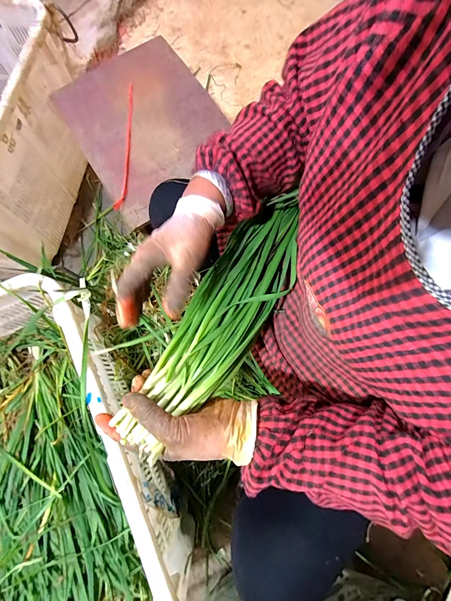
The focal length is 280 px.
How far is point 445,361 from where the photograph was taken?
0.597ft

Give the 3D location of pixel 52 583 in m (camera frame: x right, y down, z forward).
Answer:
(-0.314, 0.514, 0.500)

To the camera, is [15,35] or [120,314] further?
[15,35]

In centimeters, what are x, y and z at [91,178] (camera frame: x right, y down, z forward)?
(-50.5, -46.0, 104.2)

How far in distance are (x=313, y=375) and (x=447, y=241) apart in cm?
23.2

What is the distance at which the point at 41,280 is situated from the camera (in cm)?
50.6

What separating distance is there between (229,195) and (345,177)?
133 mm

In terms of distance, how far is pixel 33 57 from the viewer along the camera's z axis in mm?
770

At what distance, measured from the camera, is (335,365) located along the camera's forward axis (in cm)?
34.0

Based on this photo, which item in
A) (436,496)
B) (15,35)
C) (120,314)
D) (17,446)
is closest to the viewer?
(436,496)

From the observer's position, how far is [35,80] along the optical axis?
2.635ft

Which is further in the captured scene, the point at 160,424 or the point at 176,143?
the point at 176,143

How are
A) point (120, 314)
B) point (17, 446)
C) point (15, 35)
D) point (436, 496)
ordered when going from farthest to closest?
1. point (15, 35)
2. point (17, 446)
3. point (120, 314)
4. point (436, 496)

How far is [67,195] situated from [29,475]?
843mm

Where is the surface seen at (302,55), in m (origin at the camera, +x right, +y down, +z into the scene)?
(0.088, -0.280, 0.315)

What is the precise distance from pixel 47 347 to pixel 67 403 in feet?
0.453

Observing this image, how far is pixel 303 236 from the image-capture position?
29.8cm

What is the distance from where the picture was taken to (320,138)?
0.803 ft

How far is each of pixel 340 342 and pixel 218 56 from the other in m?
1.457

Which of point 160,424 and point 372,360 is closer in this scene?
point 372,360

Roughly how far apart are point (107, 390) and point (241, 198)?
44.0cm

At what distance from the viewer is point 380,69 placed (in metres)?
0.183

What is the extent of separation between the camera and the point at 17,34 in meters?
0.982
